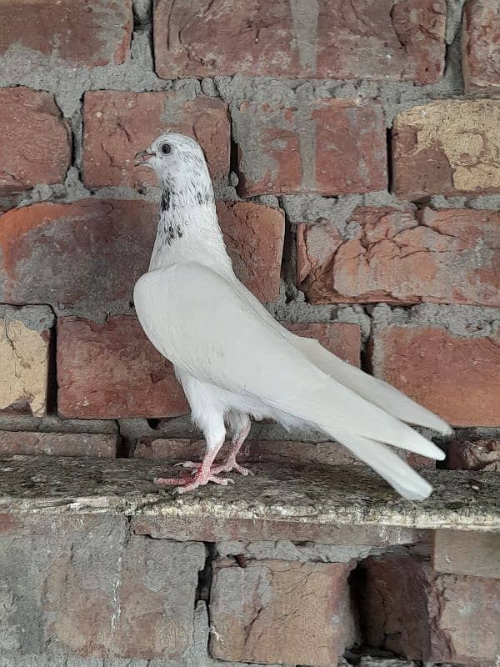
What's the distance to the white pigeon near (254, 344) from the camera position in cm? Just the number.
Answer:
68.1
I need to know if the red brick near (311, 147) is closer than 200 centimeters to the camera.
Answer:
yes
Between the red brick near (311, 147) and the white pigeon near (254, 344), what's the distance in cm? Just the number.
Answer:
21.8
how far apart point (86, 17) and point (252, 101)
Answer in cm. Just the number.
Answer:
15.5
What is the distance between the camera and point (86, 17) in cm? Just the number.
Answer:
82.7
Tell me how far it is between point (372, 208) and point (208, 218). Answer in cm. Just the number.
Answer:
13.7
